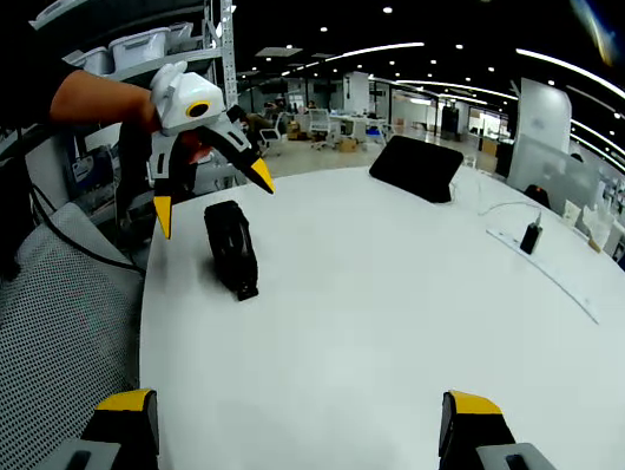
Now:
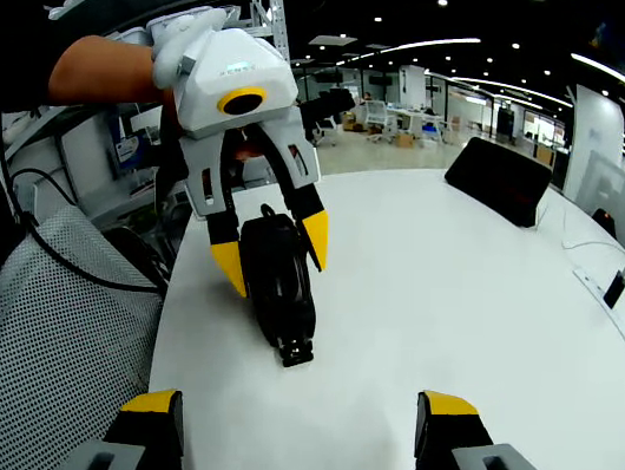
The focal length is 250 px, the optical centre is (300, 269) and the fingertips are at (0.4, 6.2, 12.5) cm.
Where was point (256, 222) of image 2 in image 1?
[215, 205]
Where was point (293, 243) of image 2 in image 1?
[239, 216]
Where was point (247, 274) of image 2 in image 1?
[210, 238]
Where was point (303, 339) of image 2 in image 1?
[253, 279]
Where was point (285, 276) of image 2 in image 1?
[235, 235]
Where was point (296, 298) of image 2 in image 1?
[242, 251]
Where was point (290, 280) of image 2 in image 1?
[238, 238]
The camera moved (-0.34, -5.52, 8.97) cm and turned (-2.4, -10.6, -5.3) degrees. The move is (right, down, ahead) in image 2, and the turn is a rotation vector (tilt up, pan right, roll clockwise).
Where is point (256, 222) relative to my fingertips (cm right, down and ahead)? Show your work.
Same point in image 1: (215, 205)
Lens distortion: too large to triangulate
Depth ~ 18.5 cm
Right of the camera = (x - centre x) * depth / focal length = (256 - 300) * 18.5 / 250 = -3.3 cm
Down from the camera = (y - centre y) * depth / focal length = (222 - 269) * 18.5 / 250 = -3.5 cm
From the fingertips = (right, down, depth) - fingertips = (-3.3, -3.5, 18.5) - (0.4, 6.2, 12.5) = (-3.7, -9.7, 6.0) cm
If I closed now, would that point be between the fingertips? no
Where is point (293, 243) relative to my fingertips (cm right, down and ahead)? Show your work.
Same point in image 1: (239, 216)
Lens distortion: too large to triangulate
Depth ~ 16.9 cm
Right of the camera = (x - centre x) * depth / focal length = (293 - 300) * 16.9 / 250 = -0.5 cm
Down from the camera = (y - centre y) * depth / focal length = (243 - 269) * 16.9 / 250 = -1.8 cm
From the fingertips = (right, down, depth) - fingertips = (-0.5, -1.8, 16.9) - (0.4, 6.2, 12.5) = (-0.9, -8.0, 4.4) cm
If I closed now, would that point be between the fingertips? no
